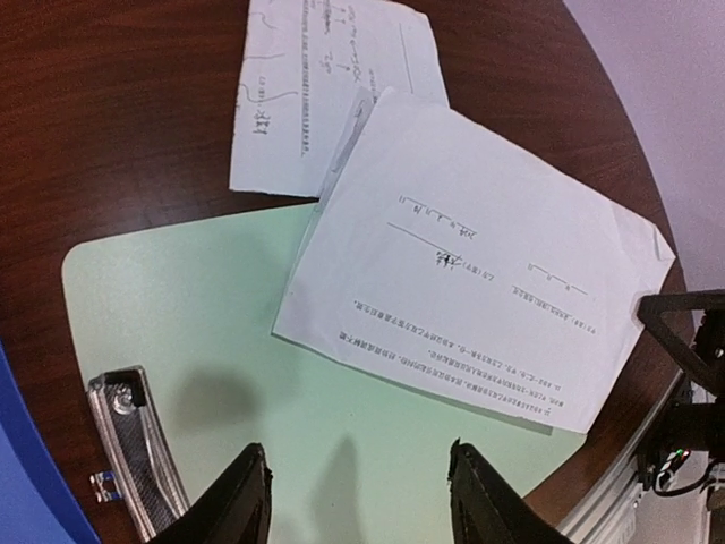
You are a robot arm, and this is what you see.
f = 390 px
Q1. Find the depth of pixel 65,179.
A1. Approximately 147 mm.

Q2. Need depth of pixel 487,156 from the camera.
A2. Approximately 200 mm.

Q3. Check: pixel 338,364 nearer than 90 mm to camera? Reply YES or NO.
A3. NO.

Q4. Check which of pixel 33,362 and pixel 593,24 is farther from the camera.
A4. Pixel 593,24.

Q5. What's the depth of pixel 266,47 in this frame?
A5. Approximately 206 mm.

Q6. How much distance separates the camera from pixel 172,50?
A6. Approximately 182 mm.

